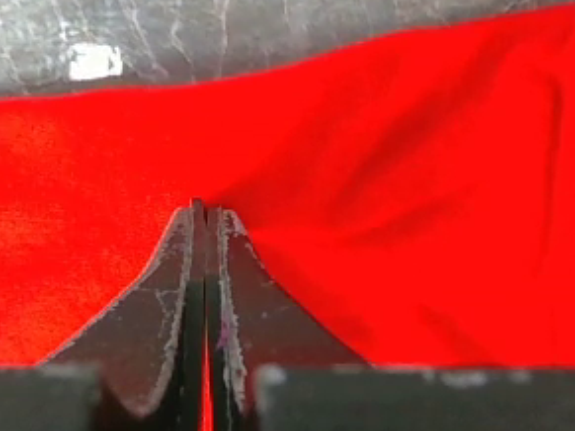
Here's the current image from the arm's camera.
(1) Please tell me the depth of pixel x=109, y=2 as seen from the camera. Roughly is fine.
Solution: Approximately 18 cm.
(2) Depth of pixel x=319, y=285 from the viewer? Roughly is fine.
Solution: Approximately 19 cm.
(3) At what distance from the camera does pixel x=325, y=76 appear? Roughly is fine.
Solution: Approximately 18 cm.
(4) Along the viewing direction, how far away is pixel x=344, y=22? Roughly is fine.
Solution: Approximately 18 cm.
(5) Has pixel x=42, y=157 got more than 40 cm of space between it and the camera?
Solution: No.
